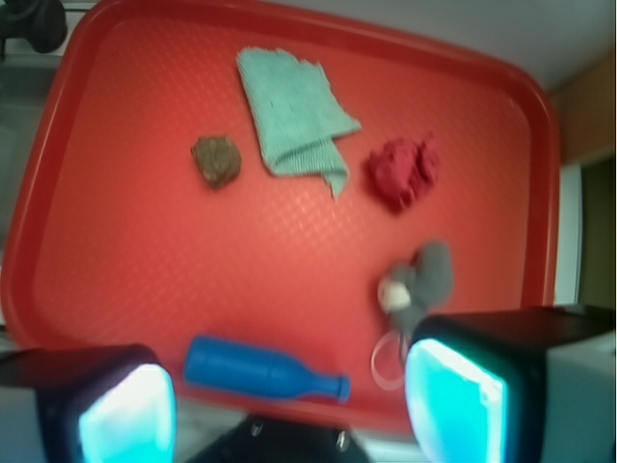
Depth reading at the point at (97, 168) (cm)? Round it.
That's 22 cm.
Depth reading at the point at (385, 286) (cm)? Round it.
That's 21 cm.
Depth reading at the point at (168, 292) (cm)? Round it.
That's 22 cm.
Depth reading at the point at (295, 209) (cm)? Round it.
That's 23 cm.
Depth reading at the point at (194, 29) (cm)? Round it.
That's 24 cm.
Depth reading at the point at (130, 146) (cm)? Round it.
That's 23 cm.
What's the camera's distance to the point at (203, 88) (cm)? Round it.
Estimated at 23 cm.
